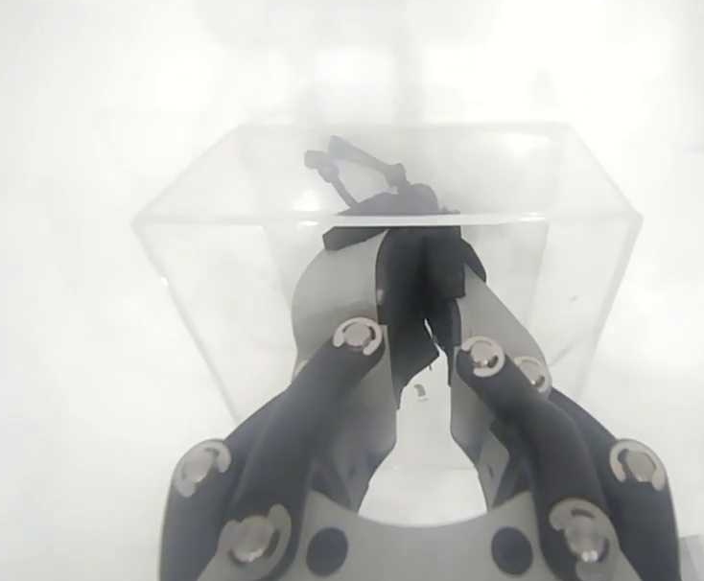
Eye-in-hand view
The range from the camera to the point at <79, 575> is 369 millimeters.
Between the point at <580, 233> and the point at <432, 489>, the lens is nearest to the point at <580, 233>.
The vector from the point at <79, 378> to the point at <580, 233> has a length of 206 millimeters.
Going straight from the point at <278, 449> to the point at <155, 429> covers 169 millimeters.
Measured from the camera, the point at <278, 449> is 80 millimeters away.
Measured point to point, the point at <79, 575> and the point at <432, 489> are 282 millimeters apart.
